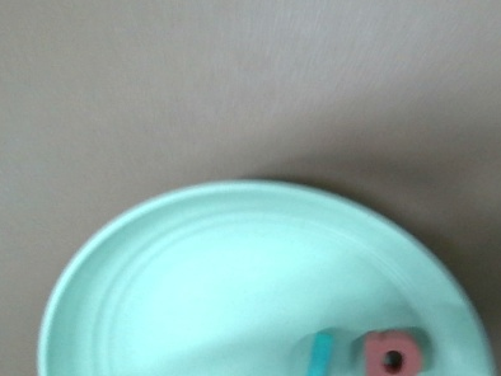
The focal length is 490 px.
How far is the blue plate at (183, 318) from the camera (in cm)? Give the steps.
Real size: about 18.2 cm
Opposite edges: (39, 343), (483, 336)
Size in the image = sqrt((483 - 39)^2 + (343 - 336)^2) = 444 px
Distance = focal length * real size / size in the image = 490 * 18.2 / 444 = 20.1 cm
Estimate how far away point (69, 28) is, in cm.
19.3
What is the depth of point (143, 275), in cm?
21.2
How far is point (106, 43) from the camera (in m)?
0.193
